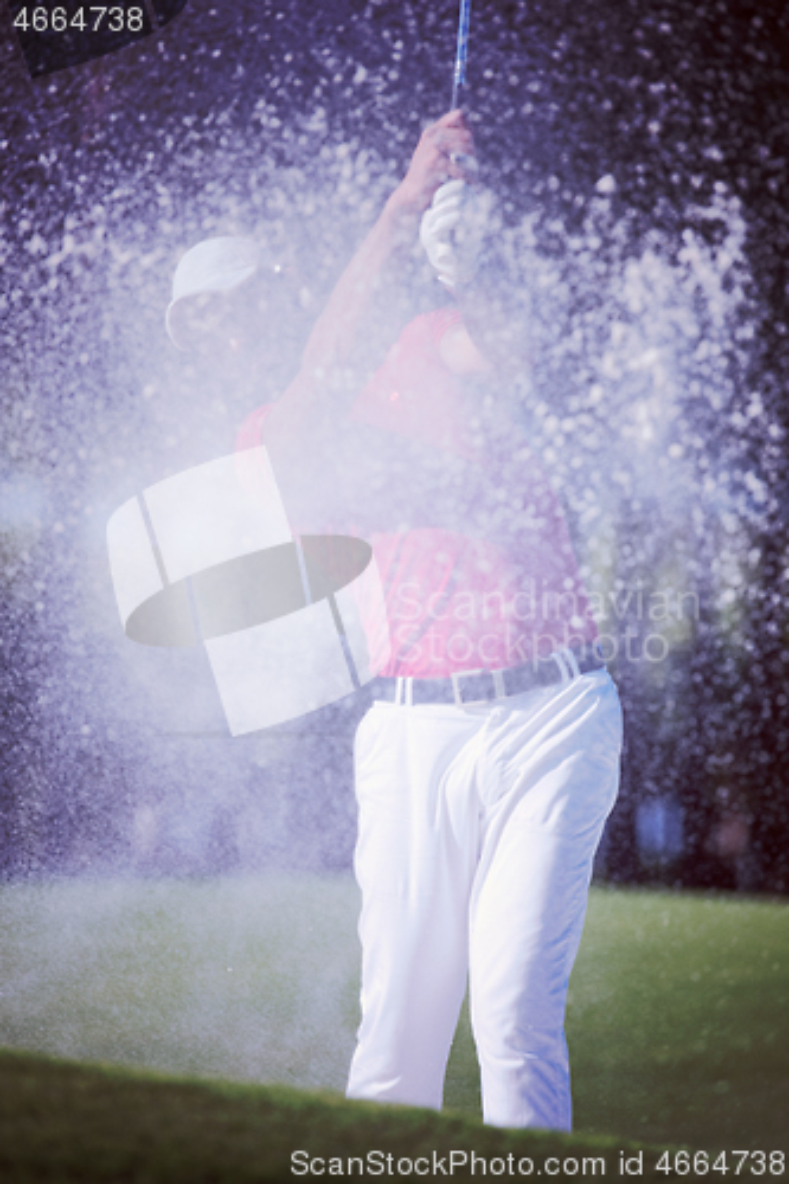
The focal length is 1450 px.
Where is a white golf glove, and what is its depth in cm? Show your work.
Position in the image: (456, 230)
Endpoints: (448, 287), (463, 181)
Span in pixels = sqrt((463 - 448)**2 + (287 - 181)**2) = 107 px
Real span ~ 18.4 cm
Depth = focal length * real span / span in pixels = 1450 * 18.4 / 107 = 249.3 cm
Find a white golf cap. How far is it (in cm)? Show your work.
Position in the image: (212, 271)
Endpoints: (164, 318), (252, 240)
Span in pixels = sqrt((252 - 164)**2 + (318 - 240)**2) = 118 px
Real span ~ 21.3 cm
Depth = focal length * real span / span in pixels = 1450 * 21.3 / 118 = 261.7 cm
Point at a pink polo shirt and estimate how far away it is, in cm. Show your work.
Position in the image: (451, 519)
Endpoints: (389, 354), (512, 661)
Span in pixels = sqrt((512 - 389)**2 + (661 - 354)**2) = 331 px
Real span ~ 55.3 cm
Depth = focal length * real span / span in pixels = 1450 * 55.3 / 331 = 242.3 cm
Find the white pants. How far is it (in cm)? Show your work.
Position in the image: (477, 889)
Endpoints: (439, 1107), (505, 699)
Span in pixels = sqrt((505 - 439)**2 + (1107 - 699)**2) = 413 px
Real span ~ 63.9 cm
Depth = focal length * real span / span in pixels = 1450 * 63.9 / 413 = 224.3 cm
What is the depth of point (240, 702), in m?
2.667
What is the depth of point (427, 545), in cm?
242.8
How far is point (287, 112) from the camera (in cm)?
265.0
